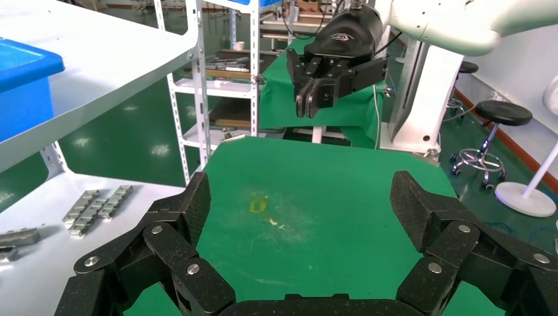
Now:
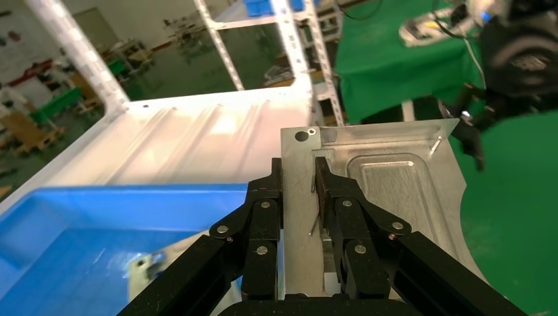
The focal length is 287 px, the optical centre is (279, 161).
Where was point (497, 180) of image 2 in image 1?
[312, 184]
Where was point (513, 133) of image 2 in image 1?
[342, 156]
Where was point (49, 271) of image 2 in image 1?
out of view
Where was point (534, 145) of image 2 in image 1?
[351, 167]
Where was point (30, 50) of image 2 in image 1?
out of view
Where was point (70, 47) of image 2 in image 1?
out of view
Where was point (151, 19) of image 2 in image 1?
out of view
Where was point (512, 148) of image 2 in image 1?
[336, 165]
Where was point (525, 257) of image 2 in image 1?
[299, 243]
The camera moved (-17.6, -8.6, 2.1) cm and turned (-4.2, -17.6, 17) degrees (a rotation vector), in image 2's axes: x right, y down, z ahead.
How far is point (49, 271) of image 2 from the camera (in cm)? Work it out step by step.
In image 1: out of view, so can't triangulate
Depth by eye ≈ 37.8 cm
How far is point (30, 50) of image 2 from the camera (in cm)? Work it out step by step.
In image 1: out of view, so can't triangulate
Depth by eye ≈ 415.2 cm
